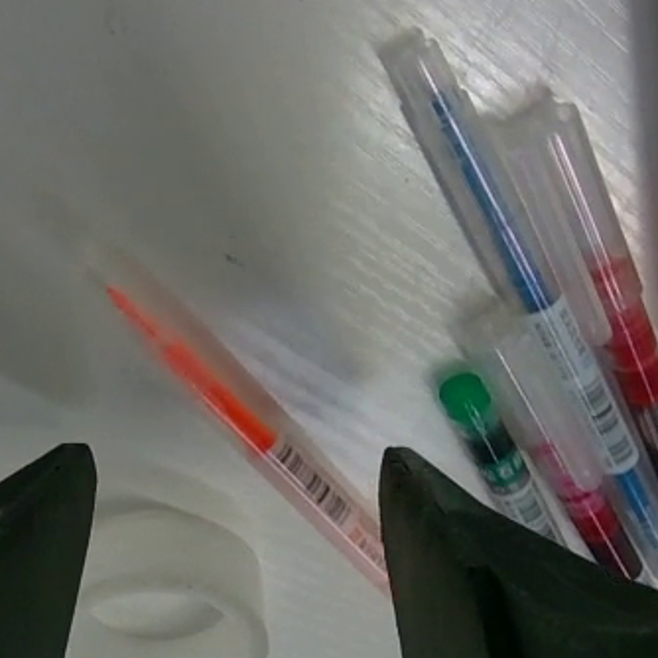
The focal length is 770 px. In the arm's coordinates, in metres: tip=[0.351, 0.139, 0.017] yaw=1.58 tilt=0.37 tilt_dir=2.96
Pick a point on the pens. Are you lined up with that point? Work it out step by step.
Pens: pixel (584, 355)
Spot straight below the gripper: (231, 434)
Offset right in the picture ≈ 0.068 m
Offset up in the picture ≈ 0.017 m
Picture right, in the arm's axes = (cos(yaw), sin(yaw)) = (cos(1.58), sin(1.58)) = (-0.009, 1.000)
Picture up, in the arm's axes = (-sin(yaw), cos(yaw)) = (-1.000, -0.009)
Move = offset right × picture right + offset up × picture up = 0.068 × (-0.009, 1.000) + 0.017 × (-1.000, -0.009) = (-0.018, 0.068) m
Target = tip + move = (0.351, 0.139) + (-0.018, 0.068) = (0.333, 0.207) m
Distance to move = √((-0.018)² + 0.068²) = 0.070 m
Lined up (within 0.02 m)? 0.070 ≥ 0.02, so no
